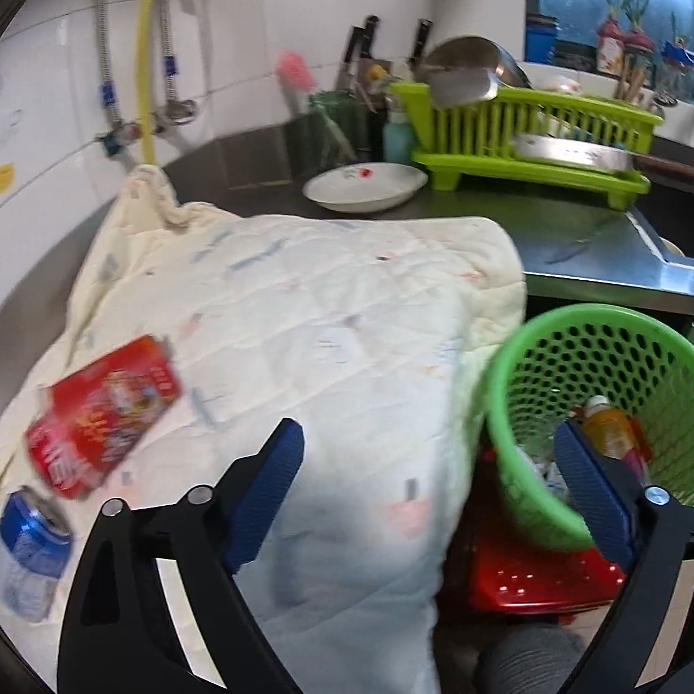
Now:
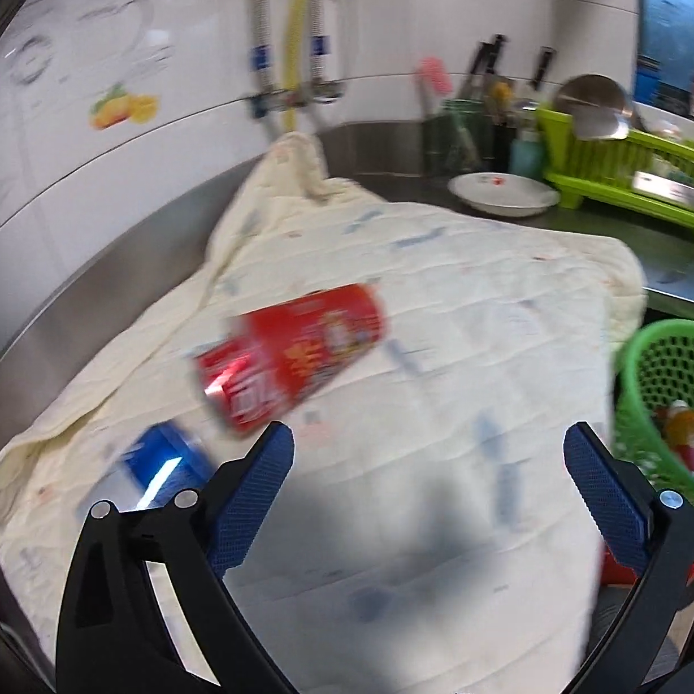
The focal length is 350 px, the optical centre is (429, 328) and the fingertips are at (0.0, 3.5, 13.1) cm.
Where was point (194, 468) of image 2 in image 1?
[41, 532]
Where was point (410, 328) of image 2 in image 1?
[212, 371]
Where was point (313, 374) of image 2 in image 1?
[108, 439]
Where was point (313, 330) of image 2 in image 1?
[98, 395]
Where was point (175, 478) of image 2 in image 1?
[28, 542]
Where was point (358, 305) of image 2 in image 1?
[144, 360]
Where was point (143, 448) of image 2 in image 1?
[5, 517]
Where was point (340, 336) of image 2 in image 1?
[121, 398]
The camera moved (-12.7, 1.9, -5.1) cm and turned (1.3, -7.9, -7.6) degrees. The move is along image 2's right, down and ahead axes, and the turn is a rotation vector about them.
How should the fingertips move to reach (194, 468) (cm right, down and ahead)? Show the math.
Same point in image 1: (41, 532)
Lens distortion: too large to triangulate
Depth ≈ 16.3 cm
Right of the camera ≈ -14.2 cm
Down from the camera ≈ 8.4 cm
Offset = (right, down, depth) - fingertips = (-14.2, 8.4, 16.3) - (0.0, 3.5, 13.1) = (-14.2, 4.9, 3.2) cm
Would closing now pinch that exact spot? no
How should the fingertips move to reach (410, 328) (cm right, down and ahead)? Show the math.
Same point in image 1: (212, 371)
Lens distortion: too large to triangulate
Depth ≈ 32.2 cm
Right of the camera = (x - centre x) × depth / focal length = (410 - 429) × 32.2 / 350 = -1.7 cm
Down from the camera = (y - centre y) × depth / focal length = (328 - 328) × 32.2 / 350 = 0.0 cm
Offset = (right, down, depth) - fingertips = (-1.7, 0.0, 32.2) - (0.0, 3.5, 13.1) = (-1.7, -3.5, 19.1) cm
Would closing now pinch that exact spot? no
